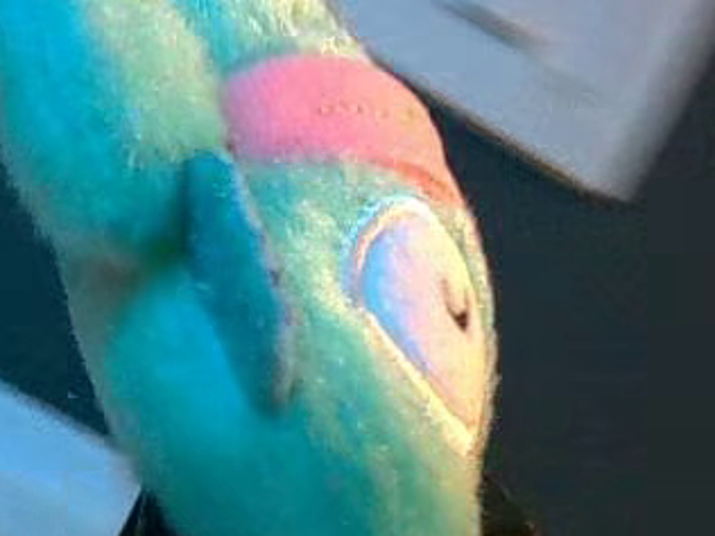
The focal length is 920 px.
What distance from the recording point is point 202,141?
0.218 ft

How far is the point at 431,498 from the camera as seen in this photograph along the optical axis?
0.066 m

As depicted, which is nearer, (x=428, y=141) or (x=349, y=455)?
(x=349, y=455)

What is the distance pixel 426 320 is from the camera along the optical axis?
0.068 m

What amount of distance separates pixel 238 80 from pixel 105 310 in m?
0.021

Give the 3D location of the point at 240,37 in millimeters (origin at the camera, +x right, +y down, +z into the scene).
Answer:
(-10, -19, 78)

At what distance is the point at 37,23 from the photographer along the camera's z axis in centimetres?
6.8

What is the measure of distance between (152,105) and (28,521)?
0.456 ft

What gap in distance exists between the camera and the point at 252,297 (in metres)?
0.061

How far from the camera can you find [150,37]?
0.070 m

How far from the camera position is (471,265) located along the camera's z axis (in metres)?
0.077

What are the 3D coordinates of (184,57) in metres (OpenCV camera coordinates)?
(-0.013, -0.016, 0.071)

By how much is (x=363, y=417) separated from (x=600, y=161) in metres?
0.192

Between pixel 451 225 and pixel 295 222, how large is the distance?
0.054ft

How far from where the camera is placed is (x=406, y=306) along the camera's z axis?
6.8 cm

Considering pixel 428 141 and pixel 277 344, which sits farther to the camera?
pixel 428 141

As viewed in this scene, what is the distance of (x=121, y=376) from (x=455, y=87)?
182 millimetres

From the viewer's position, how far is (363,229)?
69 mm

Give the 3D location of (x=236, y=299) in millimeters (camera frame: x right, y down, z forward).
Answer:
(-8, 2, 62)
